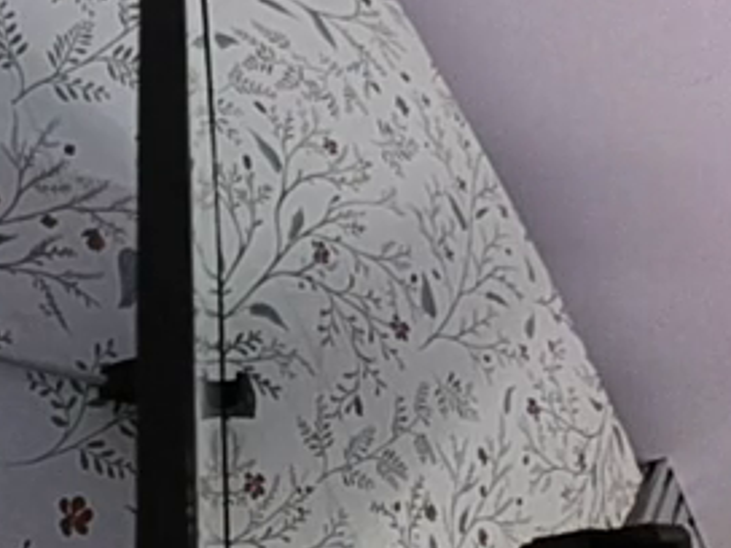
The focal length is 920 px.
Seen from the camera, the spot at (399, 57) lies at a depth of 73.8 cm.
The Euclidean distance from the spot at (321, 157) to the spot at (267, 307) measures 13.8 cm.
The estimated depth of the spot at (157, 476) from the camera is 8.5 cm.
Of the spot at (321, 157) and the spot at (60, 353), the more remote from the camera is the spot at (321, 157).
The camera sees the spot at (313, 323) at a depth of 50.5 cm.
